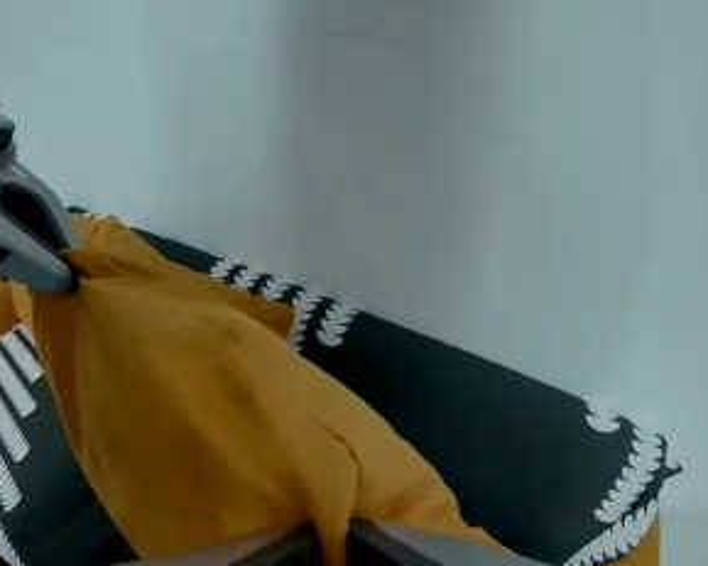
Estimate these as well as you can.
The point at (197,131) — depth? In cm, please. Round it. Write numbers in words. sixty-one centimetres
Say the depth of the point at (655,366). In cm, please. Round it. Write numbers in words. thirty-seven centimetres
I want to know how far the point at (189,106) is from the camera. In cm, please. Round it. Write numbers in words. sixty centimetres
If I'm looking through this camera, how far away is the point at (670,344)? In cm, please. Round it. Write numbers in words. thirty-five centimetres
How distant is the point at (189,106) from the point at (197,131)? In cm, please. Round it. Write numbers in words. five centimetres
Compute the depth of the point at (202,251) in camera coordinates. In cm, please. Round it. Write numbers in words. seventy-three centimetres
